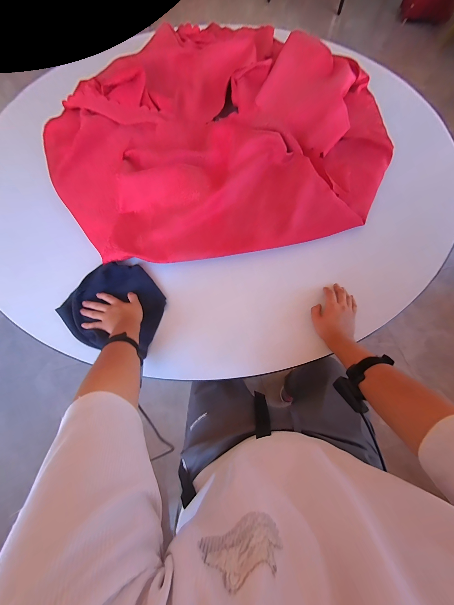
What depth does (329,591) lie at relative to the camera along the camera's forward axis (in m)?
0.145

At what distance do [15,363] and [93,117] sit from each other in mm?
1346

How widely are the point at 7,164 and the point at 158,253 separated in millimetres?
712

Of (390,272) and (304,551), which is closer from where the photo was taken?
(304,551)

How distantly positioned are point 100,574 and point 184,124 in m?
0.974

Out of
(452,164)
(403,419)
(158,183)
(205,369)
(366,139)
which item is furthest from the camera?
(452,164)

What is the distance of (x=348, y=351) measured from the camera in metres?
0.464

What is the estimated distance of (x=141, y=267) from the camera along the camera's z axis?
613 millimetres

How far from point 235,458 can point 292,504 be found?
0.132 meters

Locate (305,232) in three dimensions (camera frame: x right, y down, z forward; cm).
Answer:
(22.3, -19.9, 63.2)

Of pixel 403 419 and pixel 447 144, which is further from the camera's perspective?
pixel 447 144

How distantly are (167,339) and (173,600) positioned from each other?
451 mm

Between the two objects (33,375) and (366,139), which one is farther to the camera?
(33,375)

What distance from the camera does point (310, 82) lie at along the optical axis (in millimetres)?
763

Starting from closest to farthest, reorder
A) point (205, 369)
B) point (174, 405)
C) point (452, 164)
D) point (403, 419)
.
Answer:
point (403, 419) < point (205, 369) < point (452, 164) < point (174, 405)

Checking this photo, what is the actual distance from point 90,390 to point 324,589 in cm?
29.8

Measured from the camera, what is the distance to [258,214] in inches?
24.52

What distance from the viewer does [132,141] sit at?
2.310ft

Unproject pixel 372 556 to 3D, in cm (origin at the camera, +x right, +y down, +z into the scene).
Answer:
(11.1, 19.4, 17.0)

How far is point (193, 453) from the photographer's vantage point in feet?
1.493

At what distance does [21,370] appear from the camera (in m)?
1.270

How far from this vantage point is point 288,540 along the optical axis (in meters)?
0.181

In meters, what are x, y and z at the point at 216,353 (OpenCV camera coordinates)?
(-0.026, 0.127, 0.559)
